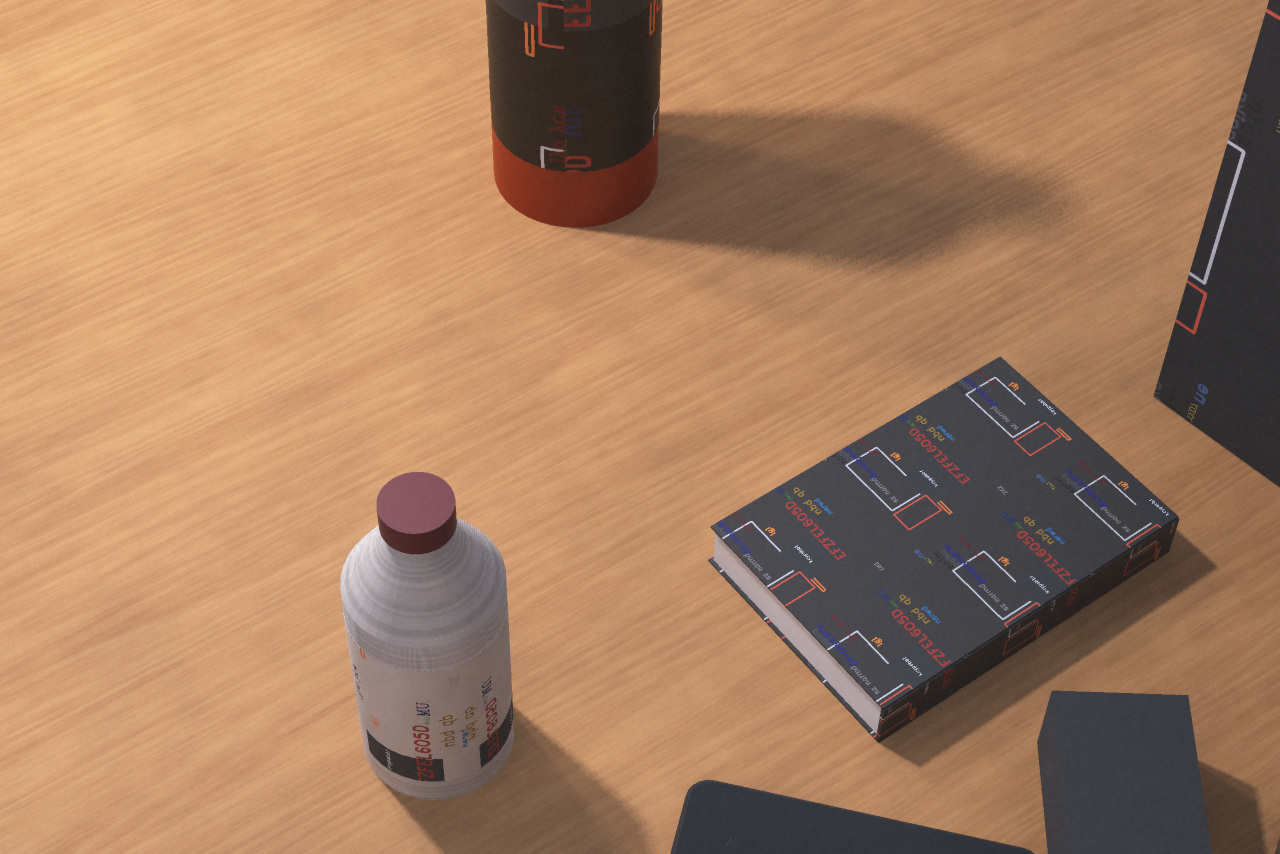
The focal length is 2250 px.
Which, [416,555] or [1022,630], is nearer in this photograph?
[416,555]

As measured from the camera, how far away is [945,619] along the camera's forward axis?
3.254 feet

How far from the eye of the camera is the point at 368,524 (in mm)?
1054

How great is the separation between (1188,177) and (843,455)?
0.977ft

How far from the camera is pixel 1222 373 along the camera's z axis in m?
1.06

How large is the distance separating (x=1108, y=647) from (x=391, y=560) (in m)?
0.35

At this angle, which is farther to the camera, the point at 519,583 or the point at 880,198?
the point at 880,198

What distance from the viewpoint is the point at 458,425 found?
109.4 centimetres

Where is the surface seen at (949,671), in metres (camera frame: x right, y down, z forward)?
(0.135, 0.106, 0.978)

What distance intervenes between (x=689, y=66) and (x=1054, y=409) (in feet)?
1.06

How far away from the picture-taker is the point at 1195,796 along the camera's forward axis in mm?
920

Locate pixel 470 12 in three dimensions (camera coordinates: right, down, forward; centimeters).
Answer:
(-9.7, -23.8, 129.3)

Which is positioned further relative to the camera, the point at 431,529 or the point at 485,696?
the point at 485,696

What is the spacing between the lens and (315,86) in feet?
4.10

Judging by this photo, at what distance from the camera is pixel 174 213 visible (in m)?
1.18

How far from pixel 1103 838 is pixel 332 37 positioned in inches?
25.42

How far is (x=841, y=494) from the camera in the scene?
3.400ft

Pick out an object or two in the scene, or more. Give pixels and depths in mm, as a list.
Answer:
- book (940,545): 1018 mm
